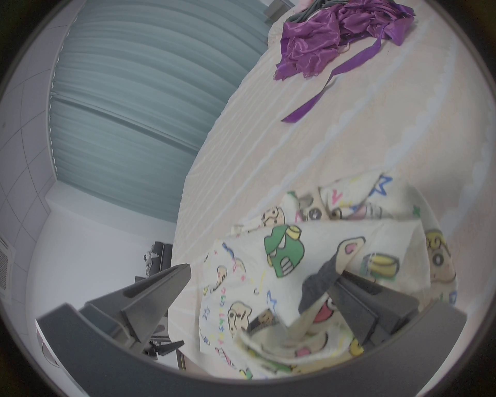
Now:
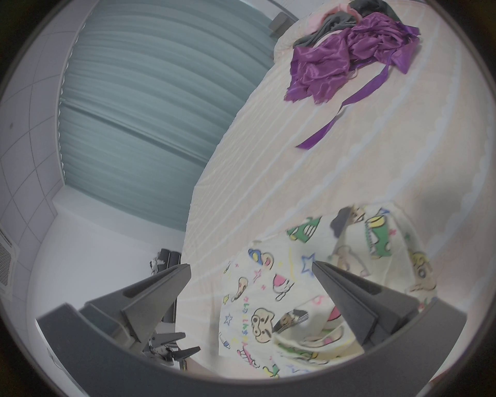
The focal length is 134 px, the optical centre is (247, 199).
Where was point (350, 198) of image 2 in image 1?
[342, 169]
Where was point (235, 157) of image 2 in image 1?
[224, 141]
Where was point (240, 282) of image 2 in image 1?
[219, 272]
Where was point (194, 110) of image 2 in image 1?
[185, 98]
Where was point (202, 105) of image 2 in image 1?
[194, 93]
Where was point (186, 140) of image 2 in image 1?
[178, 129]
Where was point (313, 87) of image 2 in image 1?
[302, 60]
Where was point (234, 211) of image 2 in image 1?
[219, 196]
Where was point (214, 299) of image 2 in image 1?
[199, 290]
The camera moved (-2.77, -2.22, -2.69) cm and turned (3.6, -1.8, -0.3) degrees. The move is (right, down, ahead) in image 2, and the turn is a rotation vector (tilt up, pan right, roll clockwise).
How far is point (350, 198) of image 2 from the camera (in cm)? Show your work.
Match in image 1: (342, 169)
Lens distortion: too large to triangulate
Depth ≈ 14.6 cm
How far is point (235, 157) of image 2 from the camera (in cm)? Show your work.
Match in image 1: (224, 141)
Lens distortion: small
Without the rotation = (224, 141) rotated by (-3.6, 1.8, 0.3) degrees = (229, 151)
Shift in x = 229 − 235 = -6 px, too small to triangulate
Depth ≈ 60.0 cm
